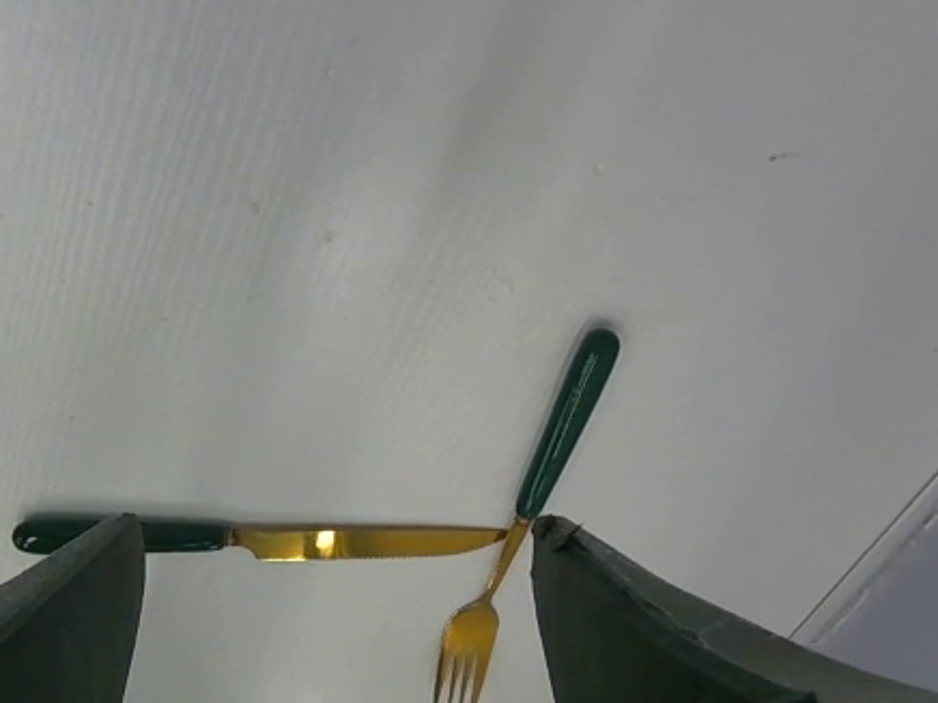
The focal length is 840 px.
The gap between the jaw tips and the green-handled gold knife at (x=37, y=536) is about 21.4 centimetres.
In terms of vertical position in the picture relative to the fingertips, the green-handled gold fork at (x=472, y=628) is further down.
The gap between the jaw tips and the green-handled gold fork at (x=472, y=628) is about 24.1 centimetres.
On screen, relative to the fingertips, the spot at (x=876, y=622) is lower.
